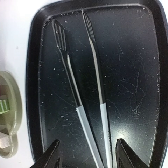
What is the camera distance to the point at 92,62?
0.19 metres

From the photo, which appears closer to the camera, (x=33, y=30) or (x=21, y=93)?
(x=33, y=30)

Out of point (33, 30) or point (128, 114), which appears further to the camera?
point (33, 30)

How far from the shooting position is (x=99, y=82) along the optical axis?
0.19 m

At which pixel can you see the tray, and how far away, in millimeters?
(148, 88), 165 millimeters

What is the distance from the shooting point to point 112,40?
18.3 cm

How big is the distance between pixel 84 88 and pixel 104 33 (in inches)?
3.83

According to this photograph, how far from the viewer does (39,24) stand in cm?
21.3

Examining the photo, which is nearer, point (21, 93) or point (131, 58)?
point (131, 58)

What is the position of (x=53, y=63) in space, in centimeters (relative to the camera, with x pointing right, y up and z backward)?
(-5.7, 3.8, -21.4)

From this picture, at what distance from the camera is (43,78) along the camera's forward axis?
0.720ft

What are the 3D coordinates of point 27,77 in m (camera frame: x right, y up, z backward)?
(-0.103, 0.012, -0.203)

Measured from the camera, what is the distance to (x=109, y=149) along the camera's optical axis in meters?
0.18

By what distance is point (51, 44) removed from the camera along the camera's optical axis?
0.706 ft

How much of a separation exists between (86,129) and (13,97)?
0.17 metres

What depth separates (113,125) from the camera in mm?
180

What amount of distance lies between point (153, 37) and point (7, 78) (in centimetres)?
30.2

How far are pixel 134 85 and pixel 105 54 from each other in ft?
0.22
